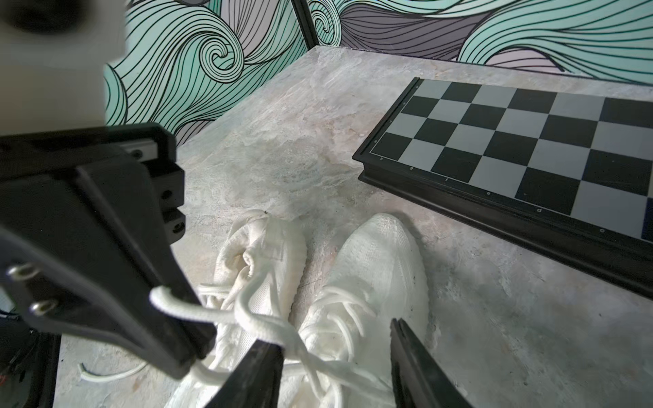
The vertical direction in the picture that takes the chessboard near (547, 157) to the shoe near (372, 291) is down.
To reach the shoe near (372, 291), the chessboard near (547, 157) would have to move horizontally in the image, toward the left.
